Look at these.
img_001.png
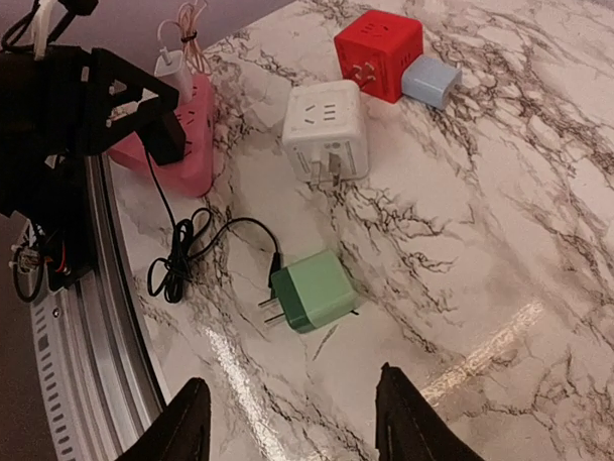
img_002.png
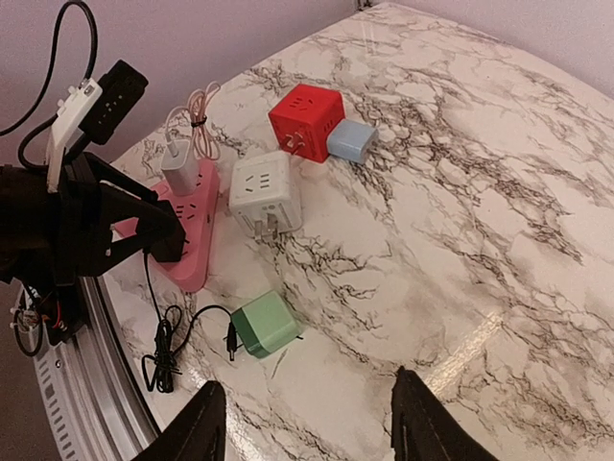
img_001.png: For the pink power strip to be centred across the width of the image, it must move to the right.
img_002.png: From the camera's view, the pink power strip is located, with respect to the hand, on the left.
